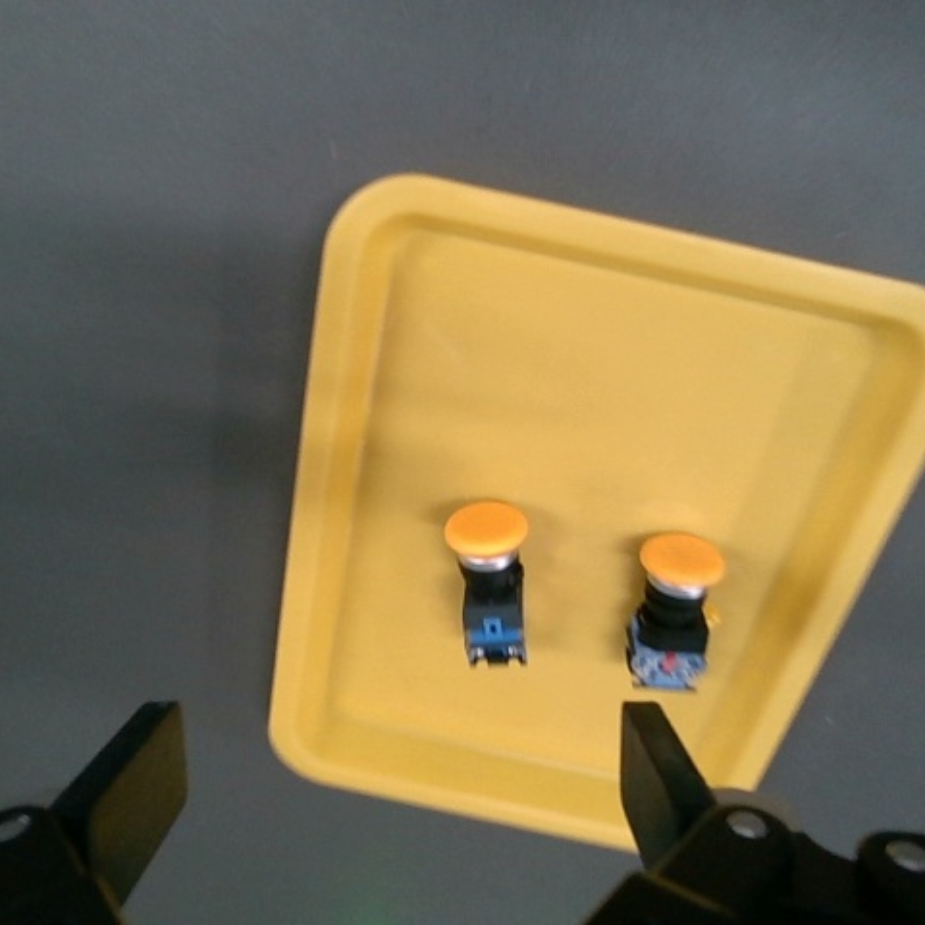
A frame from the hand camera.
Before the grasp: does the yellow button at (490, 528) fit within a 2cm grip aperture? Answer in JSON.
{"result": false}

For this image, determine the depth of the yellow tray at (617, 376). (in centimetres) Answer in JSON.
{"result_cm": 34.5}

Not the length, the width: how wide is the yellow tray at (617, 376)? (in centimetres) Answer in JSON.
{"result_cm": 26.9}

From the yellow tray at (617, 376), how far is the yellow button at (490, 528)? (in centimetres) Answer in JSON.
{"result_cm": 9.2}

